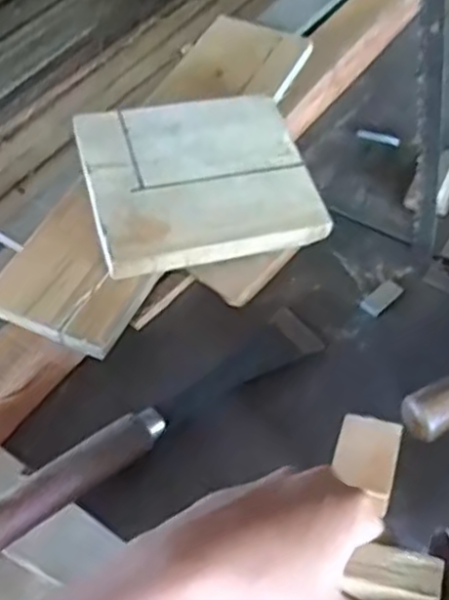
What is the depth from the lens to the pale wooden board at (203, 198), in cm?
56.1
